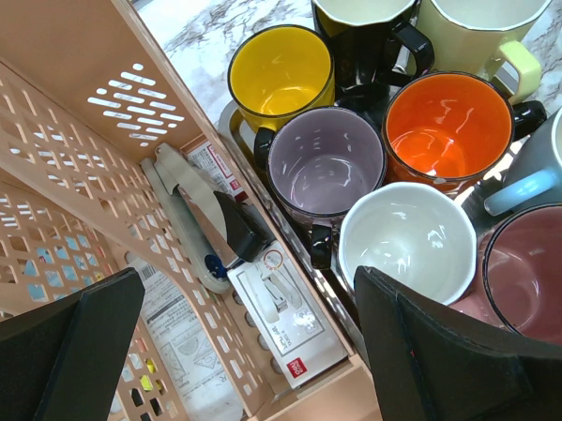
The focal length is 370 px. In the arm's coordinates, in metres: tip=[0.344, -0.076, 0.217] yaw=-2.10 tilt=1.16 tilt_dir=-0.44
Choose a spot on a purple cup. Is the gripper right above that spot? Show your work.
Purple cup: pixel (327, 159)
Going straight down, the gripper lands at: (295, 304)
Offset right in the image ≈ 0.032 m
Offset up in the image ≈ 0.135 m
Image right, in the arm's axes = (cos(yaw), sin(yaw)) = (cos(-2.10), sin(-2.10)) = (-0.505, -0.863)
Image up, in the arm's axes = (-sin(yaw), cos(yaw)) = (0.863, -0.505)
Move = offset right × image right + offset up × image up = 0.032 × (-0.505, -0.863) + 0.135 × (0.863, -0.505) = (0.100, -0.096) m
Goal = tip + move = (0.344, -0.076) + (0.100, -0.096) = (0.444, -0.172) m
Distance to move = √(0.100² + (-0.096)²) = 0.139 m
Lined up (within 0.02 m)? 0.139 ≥ 0.02, so no
